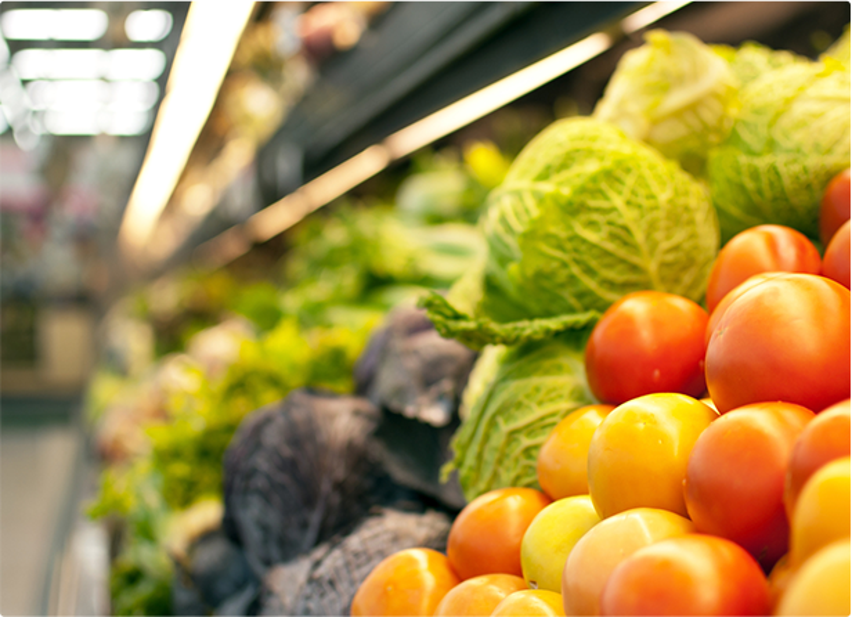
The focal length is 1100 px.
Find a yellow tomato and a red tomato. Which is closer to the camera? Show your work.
Yellow tomato: at (645, 453), depth ≈ 56.6 cm
Red tomato: at (746, 477), depth ≈ 51.1 cm
Depths: 51.1 < 56.6
Closer: red tomato
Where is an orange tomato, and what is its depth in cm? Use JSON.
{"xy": [760, 259], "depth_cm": 67.5}
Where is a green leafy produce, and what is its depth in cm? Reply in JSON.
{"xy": [584, 234], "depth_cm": 78.5}
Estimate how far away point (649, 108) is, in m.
0.913
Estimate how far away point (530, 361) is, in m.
0.791
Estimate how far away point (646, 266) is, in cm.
78.7
